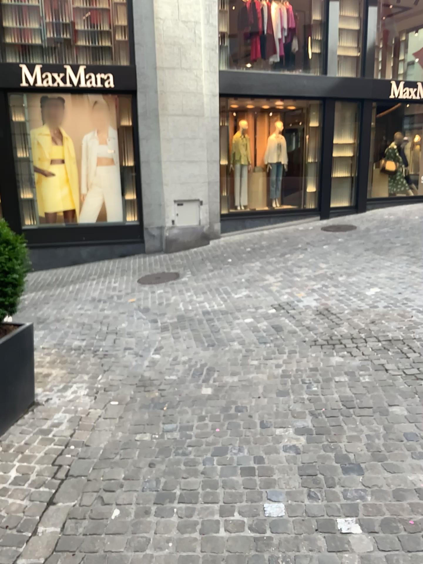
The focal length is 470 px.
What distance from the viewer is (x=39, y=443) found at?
2828 millimetres

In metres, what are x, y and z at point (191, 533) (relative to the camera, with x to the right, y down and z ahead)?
(-0.08, 1.12, 2.05)

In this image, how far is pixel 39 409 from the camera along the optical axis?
323 centimetres

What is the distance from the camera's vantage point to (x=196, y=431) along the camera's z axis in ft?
9.48

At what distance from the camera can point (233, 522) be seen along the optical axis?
6.83ft

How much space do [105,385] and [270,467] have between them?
169 centimetres

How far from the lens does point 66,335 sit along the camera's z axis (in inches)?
191

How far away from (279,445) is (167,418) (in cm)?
81

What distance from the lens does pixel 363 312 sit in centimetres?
491

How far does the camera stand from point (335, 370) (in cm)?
363

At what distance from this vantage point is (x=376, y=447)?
2555mm

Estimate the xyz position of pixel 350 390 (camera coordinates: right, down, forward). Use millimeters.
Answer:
(971, 793, 3271)

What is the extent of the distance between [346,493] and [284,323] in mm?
2727

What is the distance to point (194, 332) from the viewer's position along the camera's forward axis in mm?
4871

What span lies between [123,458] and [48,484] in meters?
0.41

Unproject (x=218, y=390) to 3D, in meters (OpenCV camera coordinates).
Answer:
(0.06, 0.84, 3.48)

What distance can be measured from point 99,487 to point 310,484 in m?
1.07
